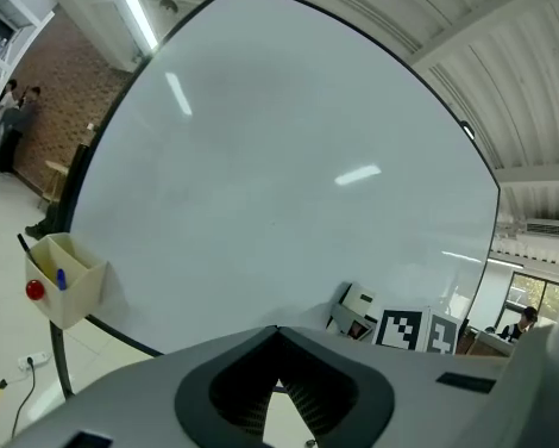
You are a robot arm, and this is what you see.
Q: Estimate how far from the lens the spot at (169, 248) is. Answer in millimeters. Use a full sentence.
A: Looking through the camera, the spot at (169, 248) is about 277 mm away.
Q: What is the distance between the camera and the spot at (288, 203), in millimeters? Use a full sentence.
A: The depth of the spot at (288, 203) is 307 mm.
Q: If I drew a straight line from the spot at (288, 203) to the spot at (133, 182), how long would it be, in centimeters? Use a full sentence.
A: Between the spot at (288, 203) and the spot at (133, 182), the distance is 27.3 cm.
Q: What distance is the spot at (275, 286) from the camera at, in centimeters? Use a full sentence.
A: The estimated depth of the spot at (275, 286) from the camera is 31.3 cm.
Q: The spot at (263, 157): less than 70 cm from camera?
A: Yes
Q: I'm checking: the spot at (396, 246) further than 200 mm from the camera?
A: Yes
